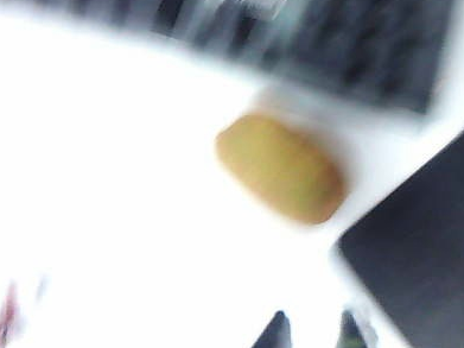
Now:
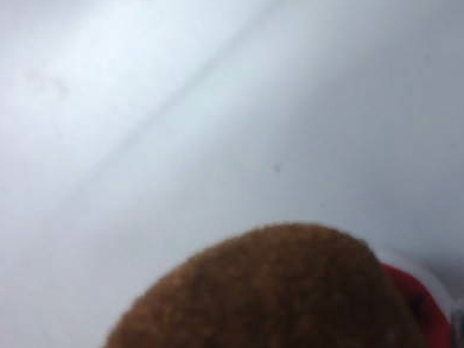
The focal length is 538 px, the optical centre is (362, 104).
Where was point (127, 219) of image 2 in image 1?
out of view
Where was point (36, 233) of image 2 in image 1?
out of view
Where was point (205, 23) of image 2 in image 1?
out of view
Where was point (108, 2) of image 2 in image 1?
out of view
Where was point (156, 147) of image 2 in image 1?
out of view
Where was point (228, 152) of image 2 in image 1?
out of view
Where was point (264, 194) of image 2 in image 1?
out of view
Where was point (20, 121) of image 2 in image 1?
out of view
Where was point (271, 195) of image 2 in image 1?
out of view
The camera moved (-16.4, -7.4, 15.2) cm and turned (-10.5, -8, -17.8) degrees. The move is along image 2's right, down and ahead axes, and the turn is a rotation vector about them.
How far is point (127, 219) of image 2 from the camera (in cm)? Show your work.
Match in image 1: out of view, so can't triangulate
Estimated depth ≈ 18.7 cm
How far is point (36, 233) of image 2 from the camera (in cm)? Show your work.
Match in image 1: out of view, so can't triangulate
Estimated depth ≈ 19.2 cm
